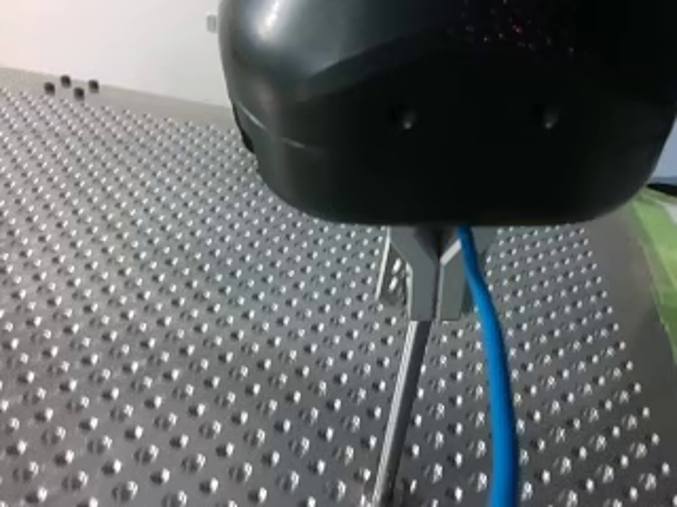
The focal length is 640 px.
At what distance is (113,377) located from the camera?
312 mm

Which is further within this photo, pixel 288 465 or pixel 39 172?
pixel 39 172

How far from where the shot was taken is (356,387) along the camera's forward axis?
321 millimetres

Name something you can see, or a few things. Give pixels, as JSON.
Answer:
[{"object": "blue cable", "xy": [493, 402]}]

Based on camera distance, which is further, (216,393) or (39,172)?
(39,172)

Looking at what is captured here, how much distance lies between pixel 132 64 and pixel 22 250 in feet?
2.736

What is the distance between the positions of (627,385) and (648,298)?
0.111m

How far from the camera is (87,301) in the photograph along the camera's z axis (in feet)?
1.192

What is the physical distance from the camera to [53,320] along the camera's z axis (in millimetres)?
346

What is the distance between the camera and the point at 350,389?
0.320 m

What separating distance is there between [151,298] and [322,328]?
0.320 ft

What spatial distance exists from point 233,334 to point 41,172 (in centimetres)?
24.3

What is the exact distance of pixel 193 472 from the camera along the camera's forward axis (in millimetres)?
267

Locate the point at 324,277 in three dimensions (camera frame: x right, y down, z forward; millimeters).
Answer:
(-9, 16, 410)

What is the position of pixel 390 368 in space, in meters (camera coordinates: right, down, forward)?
(0.027, 0.061, 0.337)

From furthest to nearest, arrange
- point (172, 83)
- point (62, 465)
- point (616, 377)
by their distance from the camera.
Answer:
point (172, 83) → point (616, 377) → point (62, 465)

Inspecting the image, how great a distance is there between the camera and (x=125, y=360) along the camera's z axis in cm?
32.3

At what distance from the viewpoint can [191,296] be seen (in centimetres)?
37.6
